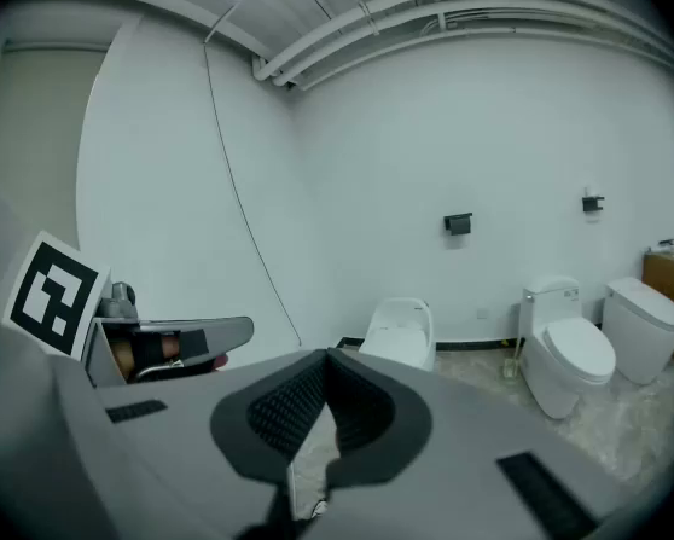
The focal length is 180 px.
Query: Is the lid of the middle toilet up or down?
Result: The lid is down.
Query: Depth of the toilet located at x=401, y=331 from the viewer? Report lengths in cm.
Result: 112.4 centimeters
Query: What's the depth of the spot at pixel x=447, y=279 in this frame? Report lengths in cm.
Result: 128.3 centimeters
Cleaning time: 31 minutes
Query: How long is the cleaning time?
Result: 31 minutes
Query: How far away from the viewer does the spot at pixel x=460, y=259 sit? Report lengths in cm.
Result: 120.1 centimeters
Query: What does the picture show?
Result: A gripper with dark jaws is in the foreground of a white-walled room with several white toilets and exposed pipes overhead.
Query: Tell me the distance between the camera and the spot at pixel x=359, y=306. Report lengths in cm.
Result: 168.4 centimeters
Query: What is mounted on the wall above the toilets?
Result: Dark toilet paper holders are mounted on the wall above the toilets.
